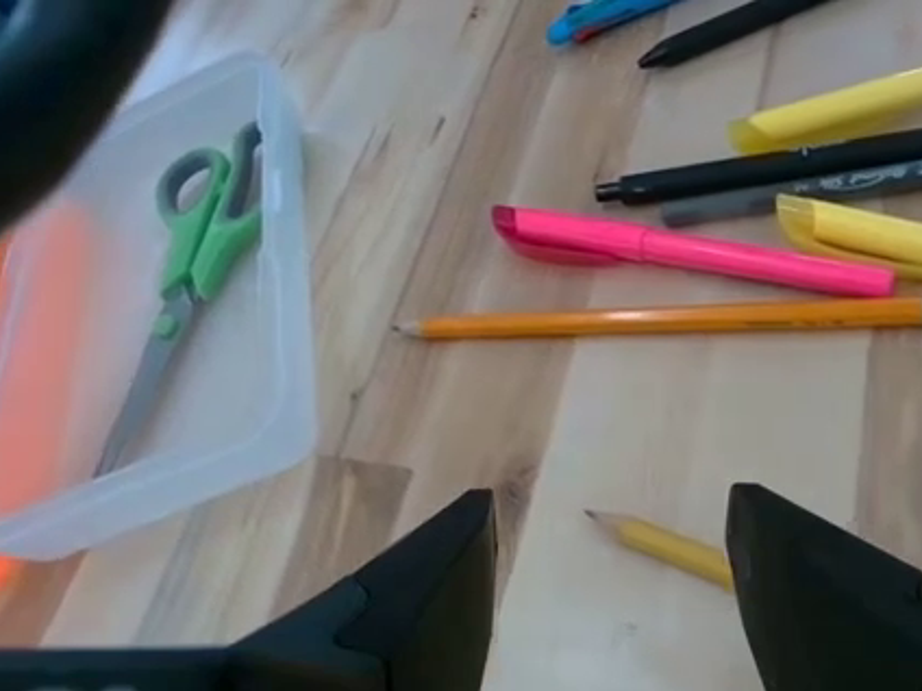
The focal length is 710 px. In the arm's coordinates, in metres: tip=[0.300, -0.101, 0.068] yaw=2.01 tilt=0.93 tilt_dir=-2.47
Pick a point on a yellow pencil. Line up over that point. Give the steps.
Yellow pencil: at (666, 548)
Where the gripper would land: (693, 635)
Gap right in the image ≈ -0.004 m
Gap up in the image ≈ 0.022 m
Image right, in the arm's axes = (cos(yaw), sin(yaw)) = (cos(2.01), sin(2.01)) = (-0.425, 0.905)
Image up, in the arm's axes = (-sin(yaw), cos(yaw)) = (-0.905, -0.425)
Move = gap right * image right + gap up * image up = -0.004 * (-0.425, 0.905) + 0.022 * (-0.905, -0.425) = (-0.018, -0.013) m
New position = tip + move = (0.300, -0.101) + (-0.018, -0.013) = (0.282, -0.114) m
Distance to move = sqrt((-0.018)^2 + (-0.013)^2) = 0.022 m
Lined up before moving (within 0.02 m)? 0.022 >= 0.02, so no
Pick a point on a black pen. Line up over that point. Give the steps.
Black pen: at (844, 159)
Where the gripper would land: (693, 635)
Gap right in the image ≈ 0.062 m
Gap up in the image ≈ 0.134 m
Image right, in the arm's axes = (cos(yaw), sin(yaw)) = (cos(2.01), sin(2.01)) = (-0.425, 0.905)
Image up, in the arm's axes = (-sin(yaw), cos(yaw)) = (-0.905, -0.425)
Move = gap right * image right + gap up * image up = 0.062 * (-0.425, 0.905) + 0.134 * (-0.905, -0.425) = (-0.148, -0.001) m
New position = tip + move = (0.300, -0.101) + (-0.148, -0.001) = (0.152, -0.102) m
Distance to move = sqrt((-0.148)^2 + (-0.001)^2) = 0.148 m
Lined up before moving (within 0.02 m)? 0.148 >= 0.02, so no
